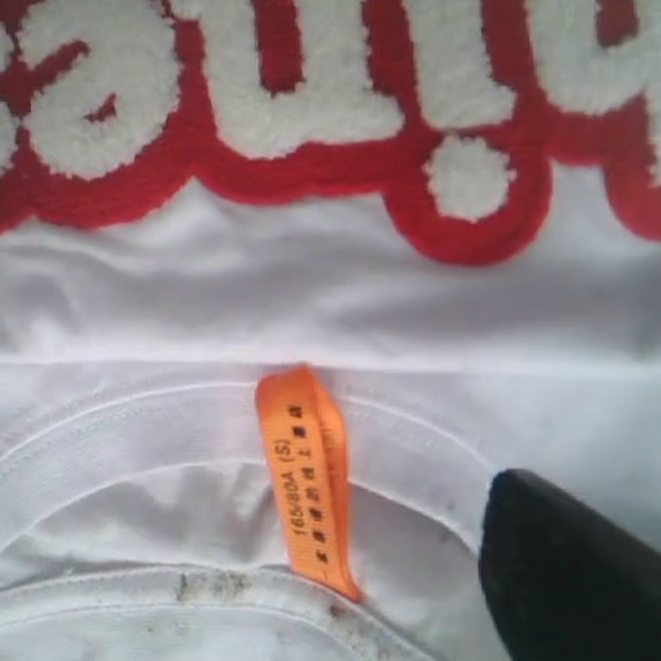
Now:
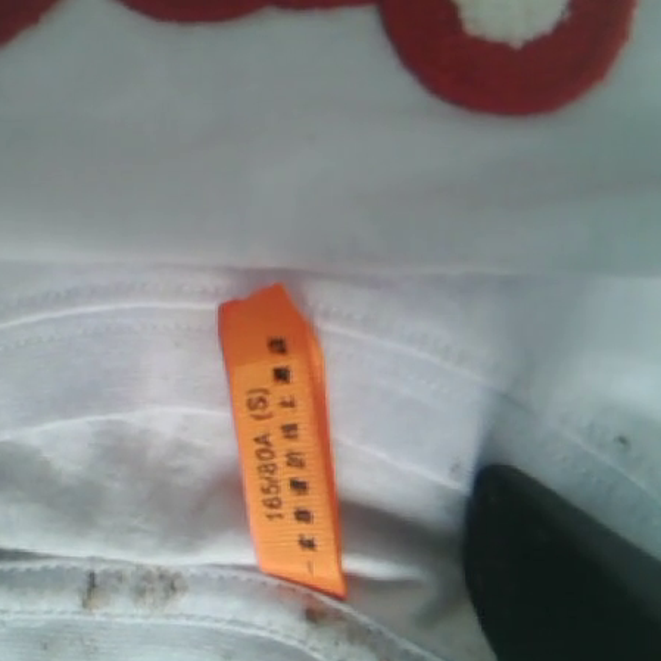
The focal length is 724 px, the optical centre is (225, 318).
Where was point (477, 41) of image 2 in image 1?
[447, 218]
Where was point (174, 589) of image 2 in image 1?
[242, 586]
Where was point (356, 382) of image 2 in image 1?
[370, 441]
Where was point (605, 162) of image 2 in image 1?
[534, 296]
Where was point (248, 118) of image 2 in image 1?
[296, 264]
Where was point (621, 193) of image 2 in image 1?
[545, 316]
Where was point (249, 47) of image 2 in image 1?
[297, 219]
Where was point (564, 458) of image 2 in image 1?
hidden
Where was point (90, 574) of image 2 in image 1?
[182, 576]
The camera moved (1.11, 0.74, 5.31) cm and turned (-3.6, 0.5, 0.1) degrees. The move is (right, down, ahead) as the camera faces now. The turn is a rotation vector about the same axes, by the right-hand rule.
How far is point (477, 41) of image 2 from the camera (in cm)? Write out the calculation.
Same point in image 1: (447, 218)
Lens distortion: small
Without the rotation = (447, 218) rotated by (3.6, -0.5, -0.1) degrees = (442, 171)
Parallax in y = 171 - 41 = 130 px
Pixels from centre = 171 - 318 = -147 px
Depth = (focal length * move down - pixels from centre * move ahead) / parallax = (724 * 0.74 - (-147) * 5.31) / 130 = (535.76 - (-780.57)) / 130 = 1316.33 / 130 = 10.1 cm
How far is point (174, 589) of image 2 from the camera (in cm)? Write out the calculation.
Same point in image 1: (242, 586)
Lens distortion: small
Without the rotation = (242, 586) rotated by (3.6, -0.5, -0.1) degrees = (236, 535)
Parallax in x = 236 - 174 = 62 px
Pixels from centre = 236 - 225 = 11 px
Depth = (focal length * move right - pixels from centre * move ahead) / parallax = (724 * 1.11 - 11 * 5.31) / 62 = (803.64 - 58.41) / 62 = 745.23 / 62 = 12.0 cm
